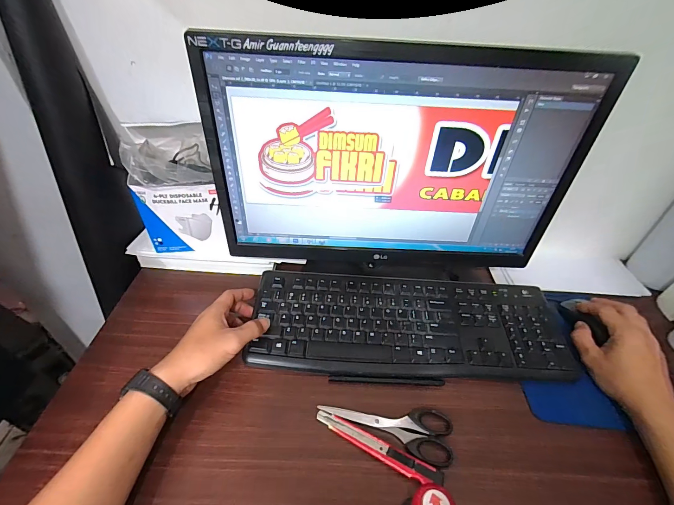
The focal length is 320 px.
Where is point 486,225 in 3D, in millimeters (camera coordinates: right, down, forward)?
(202, -36, 427)

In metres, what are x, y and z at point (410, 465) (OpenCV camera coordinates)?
(0.077, 0.223, 0.330)

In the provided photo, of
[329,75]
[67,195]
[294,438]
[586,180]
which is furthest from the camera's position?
[586,180]

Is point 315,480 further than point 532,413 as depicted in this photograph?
No

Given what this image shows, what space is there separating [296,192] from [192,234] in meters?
0.191

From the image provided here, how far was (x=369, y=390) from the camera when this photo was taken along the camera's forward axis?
39.4 cm

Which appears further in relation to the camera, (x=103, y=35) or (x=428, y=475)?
(x=103, y=35)

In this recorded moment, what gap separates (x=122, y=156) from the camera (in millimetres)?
393

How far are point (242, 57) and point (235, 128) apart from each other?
71mm

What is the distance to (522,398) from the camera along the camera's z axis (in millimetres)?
398

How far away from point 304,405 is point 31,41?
0.533 m

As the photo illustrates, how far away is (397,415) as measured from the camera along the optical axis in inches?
14.68

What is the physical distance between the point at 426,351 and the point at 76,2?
1.983ft

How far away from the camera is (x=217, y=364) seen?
353 mm

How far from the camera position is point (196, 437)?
0.350 m

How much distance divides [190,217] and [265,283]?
145 mm

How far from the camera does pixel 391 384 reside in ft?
1.315

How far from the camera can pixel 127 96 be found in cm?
43.4

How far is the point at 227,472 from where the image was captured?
0.328 metres

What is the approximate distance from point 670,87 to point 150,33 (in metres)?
0.723

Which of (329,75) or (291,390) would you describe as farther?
(291,390)

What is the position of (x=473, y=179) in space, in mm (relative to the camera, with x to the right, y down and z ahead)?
(168, -89, 386)

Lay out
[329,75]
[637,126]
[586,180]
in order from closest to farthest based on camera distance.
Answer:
[329,75]
[637,126]
[586,180]
